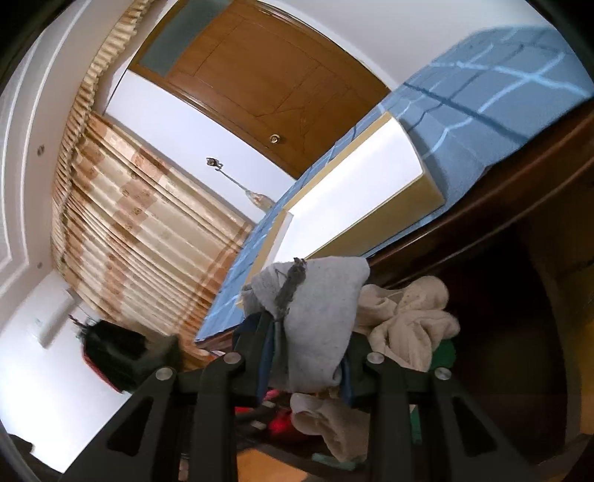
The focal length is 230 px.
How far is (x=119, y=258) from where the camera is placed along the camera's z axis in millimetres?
1621

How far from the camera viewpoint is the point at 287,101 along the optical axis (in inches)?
44.80

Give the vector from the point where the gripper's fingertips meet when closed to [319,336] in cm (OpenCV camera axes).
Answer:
(0.6, -0.4, -3.9)

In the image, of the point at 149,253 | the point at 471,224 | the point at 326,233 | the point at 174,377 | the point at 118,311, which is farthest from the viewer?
the point at 118,311

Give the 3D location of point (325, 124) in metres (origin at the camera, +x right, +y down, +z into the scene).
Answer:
(0.150, -0.785, 1.204)

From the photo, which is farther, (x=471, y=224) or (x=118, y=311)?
(x=118, y=311)

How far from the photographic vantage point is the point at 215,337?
43.8cm

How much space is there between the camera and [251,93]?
3.641 feet

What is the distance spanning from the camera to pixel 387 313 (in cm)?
12.0

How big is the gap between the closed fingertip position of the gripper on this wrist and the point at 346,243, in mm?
78

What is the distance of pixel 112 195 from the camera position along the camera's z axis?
1330 mm

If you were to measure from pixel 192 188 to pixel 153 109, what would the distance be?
70.8 centimetres

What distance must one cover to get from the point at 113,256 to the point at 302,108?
1998mm

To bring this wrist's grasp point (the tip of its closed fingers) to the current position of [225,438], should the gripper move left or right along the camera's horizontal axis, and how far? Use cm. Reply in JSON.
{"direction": "left", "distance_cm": 2.1}

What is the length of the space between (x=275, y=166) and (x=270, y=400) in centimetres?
139.3

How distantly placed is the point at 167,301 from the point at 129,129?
1.533 meters

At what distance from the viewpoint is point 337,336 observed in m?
0.088

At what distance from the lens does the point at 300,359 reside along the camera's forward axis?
0.296 feet

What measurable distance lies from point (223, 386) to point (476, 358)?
238 millimetres

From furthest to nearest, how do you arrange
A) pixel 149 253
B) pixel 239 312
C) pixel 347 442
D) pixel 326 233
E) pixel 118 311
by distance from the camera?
1. pixel 118 311
2. pixel 149 253
3. pixel 239 312
4. pixel 326 233
5. pixel 347 442

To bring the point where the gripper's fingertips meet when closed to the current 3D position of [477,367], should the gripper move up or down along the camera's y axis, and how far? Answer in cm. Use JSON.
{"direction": "down", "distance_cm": 7.6}

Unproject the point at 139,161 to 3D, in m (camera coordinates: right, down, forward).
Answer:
(-1.113, -0.655, 1.201)

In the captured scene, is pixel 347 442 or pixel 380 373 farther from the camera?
pixel 347 442

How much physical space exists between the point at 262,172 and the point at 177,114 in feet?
2.465

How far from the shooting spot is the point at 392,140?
0.857ft

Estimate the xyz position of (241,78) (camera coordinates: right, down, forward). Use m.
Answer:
(-0.357, -1.069, 1.050)

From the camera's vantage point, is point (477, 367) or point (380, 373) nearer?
point (380, 373)
